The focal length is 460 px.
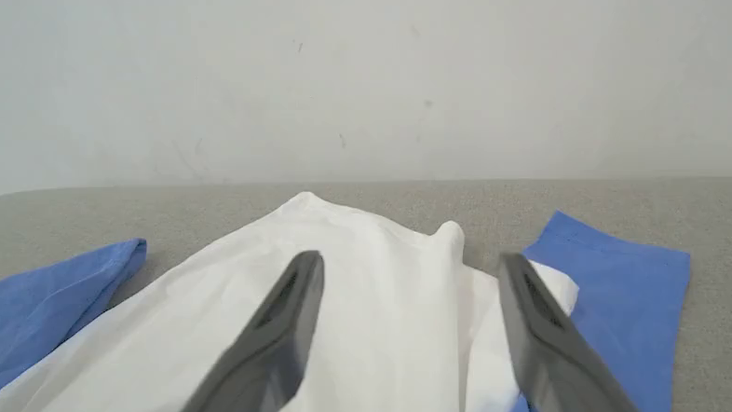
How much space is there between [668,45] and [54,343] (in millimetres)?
633

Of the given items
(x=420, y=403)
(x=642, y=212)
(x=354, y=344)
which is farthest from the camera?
(x=642, y=212)

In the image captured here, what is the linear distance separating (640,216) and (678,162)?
22.9 cm

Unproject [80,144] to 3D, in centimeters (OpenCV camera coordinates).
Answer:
(-46.6, -10.0, 81.1)

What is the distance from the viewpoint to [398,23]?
57.7cm

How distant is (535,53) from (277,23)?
0.33 m

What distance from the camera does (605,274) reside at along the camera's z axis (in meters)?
0.30

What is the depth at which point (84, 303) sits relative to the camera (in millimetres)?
357

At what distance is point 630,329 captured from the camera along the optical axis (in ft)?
0.84

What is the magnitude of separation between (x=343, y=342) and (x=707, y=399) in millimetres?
206

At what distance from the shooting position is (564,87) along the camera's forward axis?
539mm

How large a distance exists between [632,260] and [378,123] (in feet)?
1.31

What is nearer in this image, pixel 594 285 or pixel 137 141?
pixel 594 285

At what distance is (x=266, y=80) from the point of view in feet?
2.17

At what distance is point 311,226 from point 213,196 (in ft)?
0.59

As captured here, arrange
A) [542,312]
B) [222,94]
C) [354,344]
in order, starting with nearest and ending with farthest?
[542,312] → [354,344] → [222,94]

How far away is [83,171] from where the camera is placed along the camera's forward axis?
0.83 m

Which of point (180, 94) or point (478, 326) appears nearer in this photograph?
point (478, 326)

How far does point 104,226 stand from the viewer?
519 millimetres

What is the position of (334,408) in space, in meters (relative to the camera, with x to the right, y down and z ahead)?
(-0.017, 0.110, 0.245)

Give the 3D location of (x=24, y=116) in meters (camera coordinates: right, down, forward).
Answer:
(-0.556, -0.145, 0.814)

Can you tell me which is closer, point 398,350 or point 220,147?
point 398,350

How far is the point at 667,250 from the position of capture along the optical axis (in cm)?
30.4
